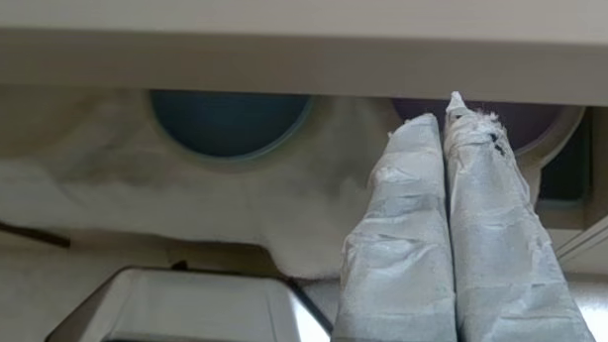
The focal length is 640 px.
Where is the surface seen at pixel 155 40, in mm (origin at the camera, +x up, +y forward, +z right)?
(55, 275, -60)

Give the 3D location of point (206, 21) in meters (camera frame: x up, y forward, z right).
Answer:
(0.060, 0.262, -0.038)

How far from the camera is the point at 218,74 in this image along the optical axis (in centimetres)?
30.6

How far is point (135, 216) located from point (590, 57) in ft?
2.229

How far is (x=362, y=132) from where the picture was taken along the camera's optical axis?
0.694m

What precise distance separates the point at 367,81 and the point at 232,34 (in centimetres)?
6.9

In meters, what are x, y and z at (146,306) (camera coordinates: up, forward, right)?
(-0.191, 0.933, -0.217)

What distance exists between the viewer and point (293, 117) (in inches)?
27.35

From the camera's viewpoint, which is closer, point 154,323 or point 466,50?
point 466,50

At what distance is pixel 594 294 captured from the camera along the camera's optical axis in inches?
39.38

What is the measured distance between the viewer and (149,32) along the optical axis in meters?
0.267

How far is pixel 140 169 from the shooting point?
30.41 inches

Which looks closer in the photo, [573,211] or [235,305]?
[573,211]

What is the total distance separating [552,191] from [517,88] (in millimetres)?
406

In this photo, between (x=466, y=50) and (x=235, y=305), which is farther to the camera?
(x=235, y=305)

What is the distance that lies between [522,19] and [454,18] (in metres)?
0.026

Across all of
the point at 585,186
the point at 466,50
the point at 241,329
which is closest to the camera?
the point at 466,50

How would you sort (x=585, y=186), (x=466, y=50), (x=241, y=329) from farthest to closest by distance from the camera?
(x=241, y=329) → (x=585, y=186) → (x=466, y=50)

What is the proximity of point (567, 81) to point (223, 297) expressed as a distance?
723mm

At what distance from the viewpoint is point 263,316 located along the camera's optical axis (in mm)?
902

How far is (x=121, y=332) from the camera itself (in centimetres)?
92.6

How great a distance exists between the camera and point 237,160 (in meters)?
0.710

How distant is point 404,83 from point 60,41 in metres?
0.150
